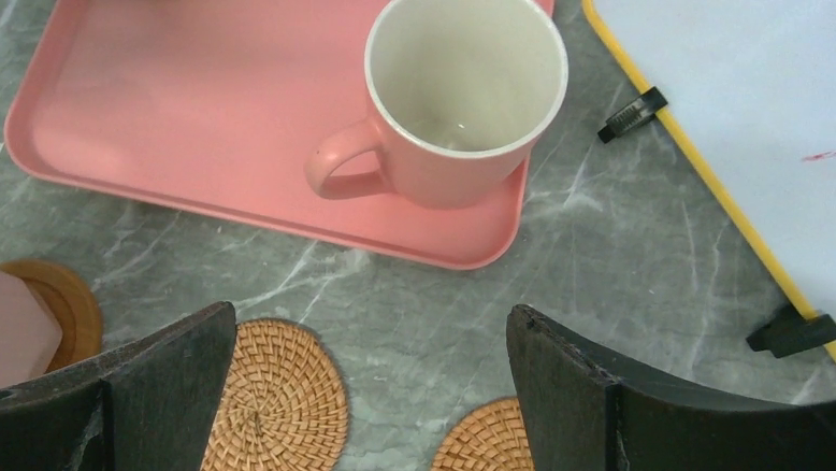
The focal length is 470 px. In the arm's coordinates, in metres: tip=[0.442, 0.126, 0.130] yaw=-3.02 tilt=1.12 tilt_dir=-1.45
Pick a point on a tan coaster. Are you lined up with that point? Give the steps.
Tan coaster: at (280, 425)
Going straight down, the gripper lands at: (377, 340)
Gap right in the image ≈ -0.051 m
Gap up in the image ≈ -0.045 m
Image right, in the arm's axes = (cos(yaw), sin(yaw)) = (cos(-3.02), sin(-3.02)) = (-0.993, -0.121)
Image up, in the arm's axes = (-sin(yaw), cos(yaw)) = (0.121, -0.993)
Move = gap right × image right + gap up × image up = -0.051 × (-0.993, -0.121) + (-0.045) × (0.121, -0.993) = (0.045, 0.051) m
New position = tip + move = (0.442, 0.126) + (0.045, 0.051) = (0.487, 0.177) m
Length of the move = √(0.045² + 0.051²) = 0.068 m
Lined up (within 0.02 m)? 0.068 ≥ 0.02, so no
